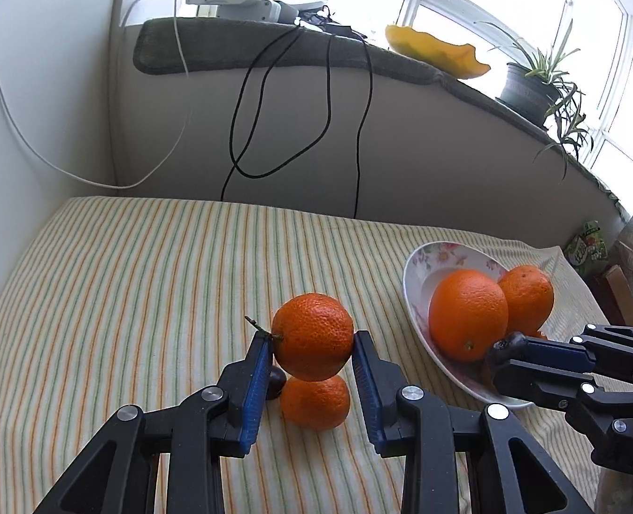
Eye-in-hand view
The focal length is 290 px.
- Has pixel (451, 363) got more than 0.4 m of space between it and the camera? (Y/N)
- N.
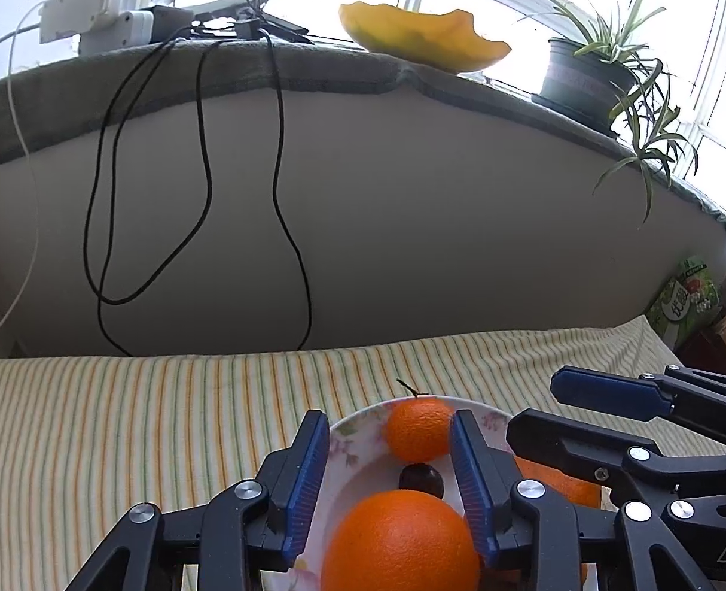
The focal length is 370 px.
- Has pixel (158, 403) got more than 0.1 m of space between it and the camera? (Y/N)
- Y.
